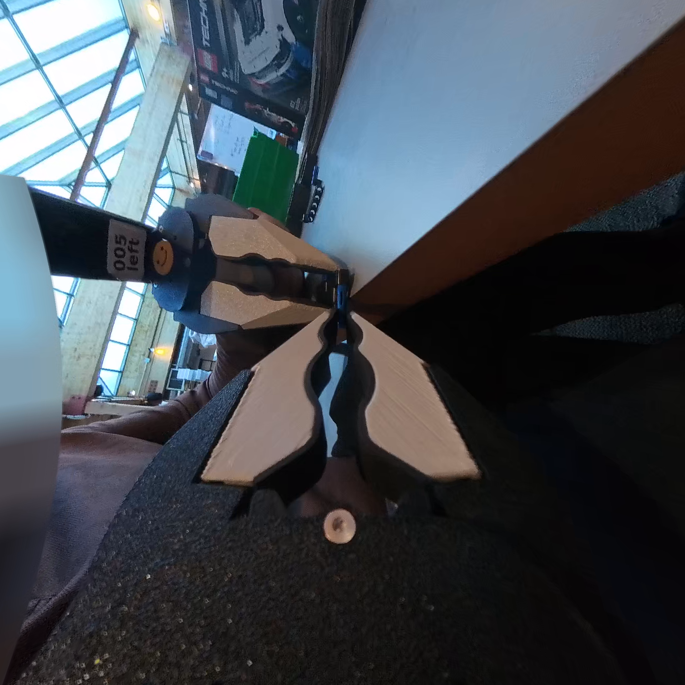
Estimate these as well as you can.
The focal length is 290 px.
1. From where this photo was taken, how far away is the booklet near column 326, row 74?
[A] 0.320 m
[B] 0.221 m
[A] 0.320 m
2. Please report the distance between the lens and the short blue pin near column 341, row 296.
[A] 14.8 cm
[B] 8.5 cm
[A] 14.8 cm
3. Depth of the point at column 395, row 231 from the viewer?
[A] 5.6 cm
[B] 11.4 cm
[B] 11.4 cm
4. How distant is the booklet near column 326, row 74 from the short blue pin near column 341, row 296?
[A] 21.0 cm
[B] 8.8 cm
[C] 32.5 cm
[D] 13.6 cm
[C] 32.5 cm
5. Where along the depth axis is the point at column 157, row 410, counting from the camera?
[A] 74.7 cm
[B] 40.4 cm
[B] 40.4 cm
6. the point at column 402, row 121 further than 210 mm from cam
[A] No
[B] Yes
[A] No
